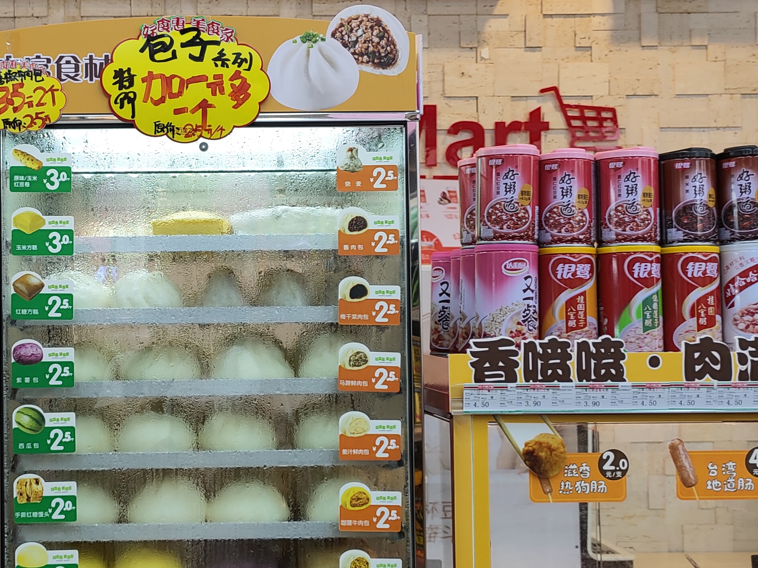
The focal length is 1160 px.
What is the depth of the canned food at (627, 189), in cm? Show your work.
Endpoints: (626, 148), (630, 242)
Actual size ≈ 10.4 cm
Size in pixels = √((630 − 626)² + (242 − 148)²) = 94 px
Depth = focal length × actual size ÷ size in pixels = 1160 × 10.4 ÷ 94 = 128.3 cm
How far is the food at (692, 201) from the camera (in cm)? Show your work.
Endpoints: (687, 148), (690, 242)
Actual size ≈ 10.3 cm
Size in pixels = √((690 − 687)² + (242 − 148)²) = 94 px
Depth = focal length × actual size ÷ size in pixels = 1160 × 10.3 ÷ 94 = 127.1 cm
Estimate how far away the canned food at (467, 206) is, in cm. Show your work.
Endpoints: (467, 157), (468, 246)
Actual size ≈ 10.5 cm
Size in pixels = √((468 − 467)² + (246 − 157)²) = 89 px
Depth = focal length × actual size ÷ size in pixels = 1160 × 10.5 ÷ 89 = 136.9 cm
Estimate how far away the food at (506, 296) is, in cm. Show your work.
Endpoints: (505, 242), (507, 336)
Actual size ≈ 10.2 cm
Size in pixels = √((507 − 505)² + (336 − 242)²) = 94 px
Depth = focal length × actual size ÷ size in pixels = 1160 × 10.2 ÷ 94 = 125.9 cm
